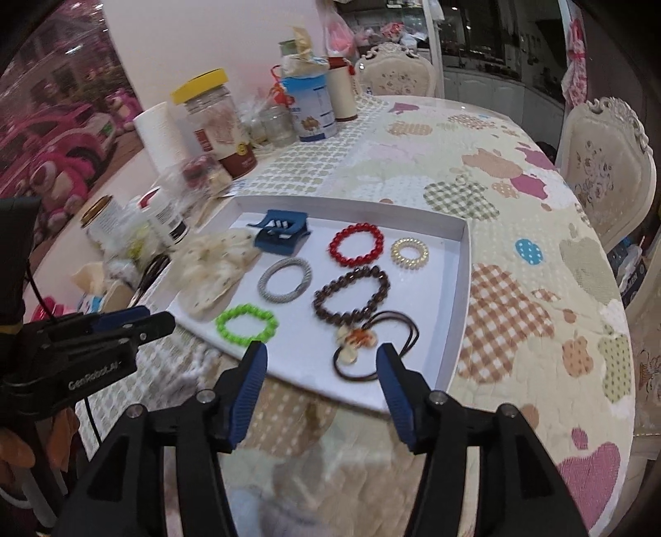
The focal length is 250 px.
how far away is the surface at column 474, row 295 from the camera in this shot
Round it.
0.22 metres
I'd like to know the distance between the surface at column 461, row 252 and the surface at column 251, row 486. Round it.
0.30 metres
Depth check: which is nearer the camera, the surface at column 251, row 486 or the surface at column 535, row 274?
The surface at column 251, row 486
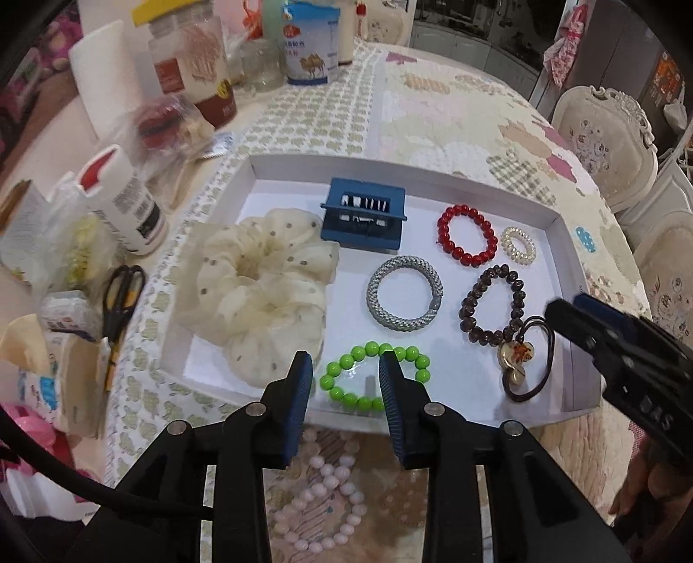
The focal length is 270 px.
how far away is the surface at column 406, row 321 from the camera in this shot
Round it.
0.18 metres
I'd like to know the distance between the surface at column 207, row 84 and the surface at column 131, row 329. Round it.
0.32 metres
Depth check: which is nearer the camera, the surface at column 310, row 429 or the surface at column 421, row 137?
The surface at column 310, row 429
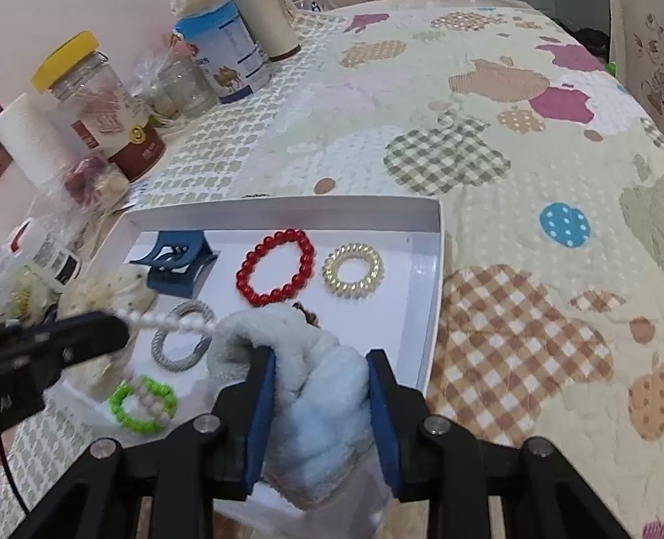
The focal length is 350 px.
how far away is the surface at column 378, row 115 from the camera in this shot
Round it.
0.35 metres
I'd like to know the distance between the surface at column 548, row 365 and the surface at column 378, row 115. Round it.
0.30 metres
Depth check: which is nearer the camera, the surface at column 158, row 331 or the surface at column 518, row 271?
The surface at column 518, row 271
